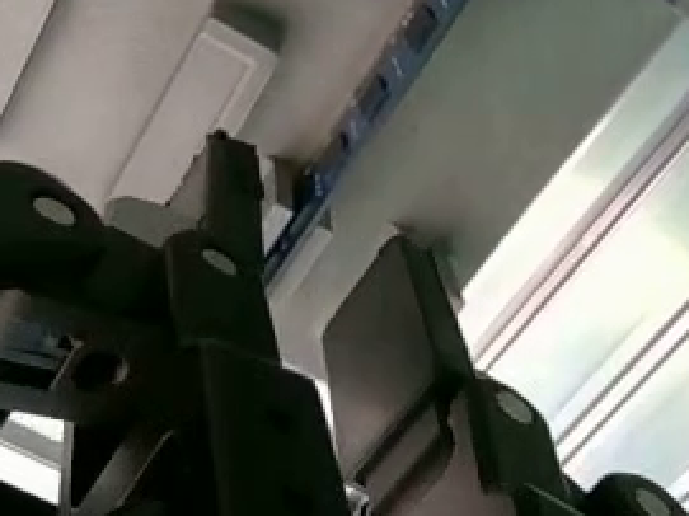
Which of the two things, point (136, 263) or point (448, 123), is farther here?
point (448, 123)

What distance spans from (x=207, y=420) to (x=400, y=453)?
0.05m

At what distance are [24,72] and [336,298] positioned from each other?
95 mm

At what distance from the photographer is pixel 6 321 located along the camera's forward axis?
10.1 cm

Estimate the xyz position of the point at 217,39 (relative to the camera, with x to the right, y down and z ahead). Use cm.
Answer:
(-2.7, -4.6, 21.4)

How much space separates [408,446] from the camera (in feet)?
0.43

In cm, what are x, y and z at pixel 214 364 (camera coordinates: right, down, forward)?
(-1.3, 1.0, 9.7)

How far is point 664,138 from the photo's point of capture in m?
0.25

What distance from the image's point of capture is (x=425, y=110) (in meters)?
0.24

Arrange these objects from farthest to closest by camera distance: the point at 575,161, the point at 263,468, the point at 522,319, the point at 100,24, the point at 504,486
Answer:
the point at 522,319 > the point at 575,161 > the point at 100,24 > the point at 504,486 > the point at 263,468

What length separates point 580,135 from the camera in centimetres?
24.6

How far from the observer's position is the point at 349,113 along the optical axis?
23.2cm

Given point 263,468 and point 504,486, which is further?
point 504,486

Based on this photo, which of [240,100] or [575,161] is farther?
[575,161]

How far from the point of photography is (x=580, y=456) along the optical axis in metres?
0.30

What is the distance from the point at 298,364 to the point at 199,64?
89 millimetres

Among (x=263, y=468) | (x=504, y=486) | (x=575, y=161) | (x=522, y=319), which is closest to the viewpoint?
(x=263, y=468)

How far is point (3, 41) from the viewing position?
21.2cm

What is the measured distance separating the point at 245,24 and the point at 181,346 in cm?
13.2

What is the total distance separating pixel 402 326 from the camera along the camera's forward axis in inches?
5.73

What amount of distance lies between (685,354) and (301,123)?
12.6 centimetres

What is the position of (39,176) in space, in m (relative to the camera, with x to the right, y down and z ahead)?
(-0.036, -0.010, 0.118)

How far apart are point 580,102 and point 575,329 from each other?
65 millimetres
